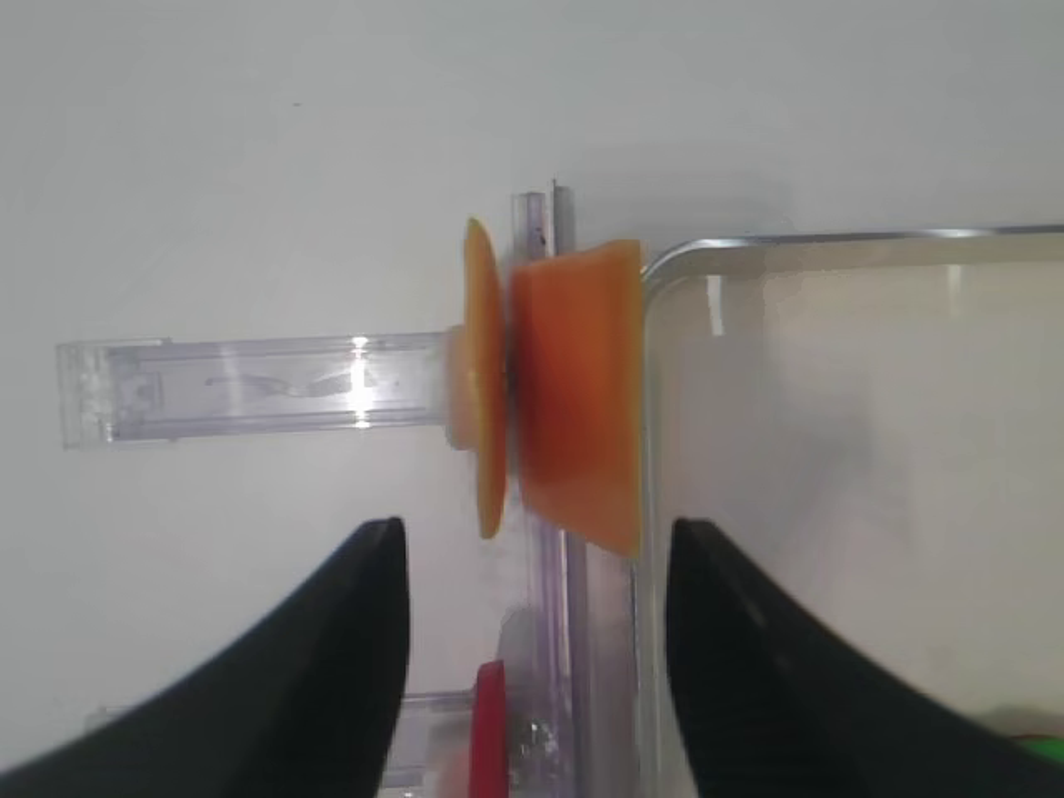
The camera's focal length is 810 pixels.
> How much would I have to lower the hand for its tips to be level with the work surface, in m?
0.181m
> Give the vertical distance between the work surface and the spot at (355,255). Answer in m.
0.000m
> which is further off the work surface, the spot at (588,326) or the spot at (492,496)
The spot at (492,496)
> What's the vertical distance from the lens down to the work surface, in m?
0.300m
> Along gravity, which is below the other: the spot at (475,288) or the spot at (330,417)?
The spot at (330,417)
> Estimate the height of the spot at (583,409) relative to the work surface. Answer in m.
0.068m
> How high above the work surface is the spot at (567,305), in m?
0.059m
